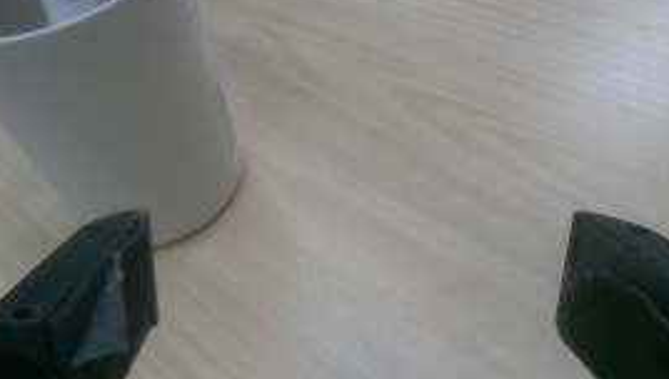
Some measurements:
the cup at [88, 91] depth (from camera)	14.6 cm
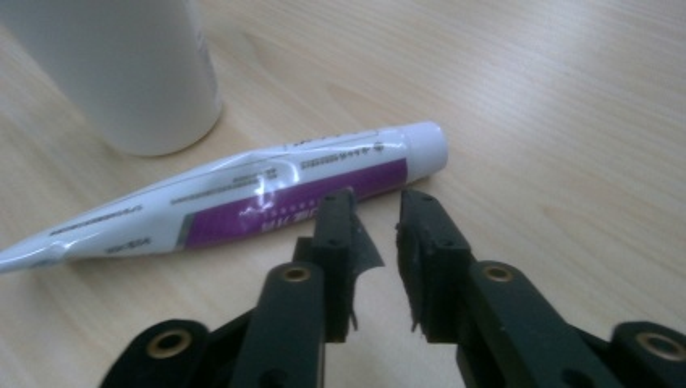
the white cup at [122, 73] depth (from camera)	14.3 cm
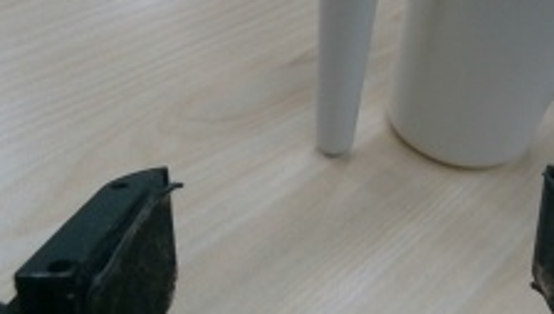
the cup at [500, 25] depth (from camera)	18.5 cm
